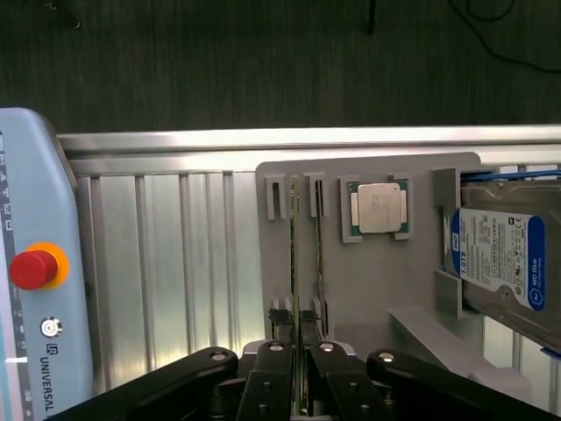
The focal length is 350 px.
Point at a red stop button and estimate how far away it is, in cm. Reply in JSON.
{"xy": [34, 267], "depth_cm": 24.8}
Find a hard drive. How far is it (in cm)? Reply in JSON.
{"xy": [501, 264], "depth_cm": 23.6}
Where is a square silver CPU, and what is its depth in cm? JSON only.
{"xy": [379, 208], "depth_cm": 29.7}
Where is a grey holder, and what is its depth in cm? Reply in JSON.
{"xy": [368, 290], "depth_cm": 31.6}
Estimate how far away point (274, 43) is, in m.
1.127
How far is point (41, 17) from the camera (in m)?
1.079
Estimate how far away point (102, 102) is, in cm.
110.0
